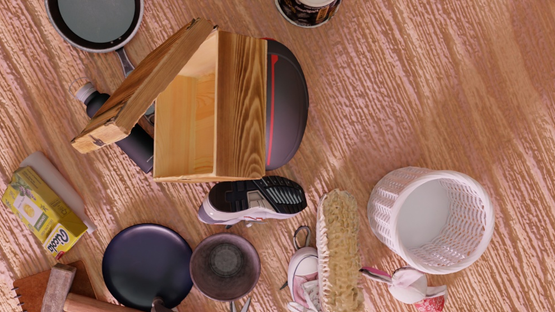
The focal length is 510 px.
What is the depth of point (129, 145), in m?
1.010
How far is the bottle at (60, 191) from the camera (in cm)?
106.1
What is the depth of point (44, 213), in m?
1.018
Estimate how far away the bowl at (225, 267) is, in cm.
107.8
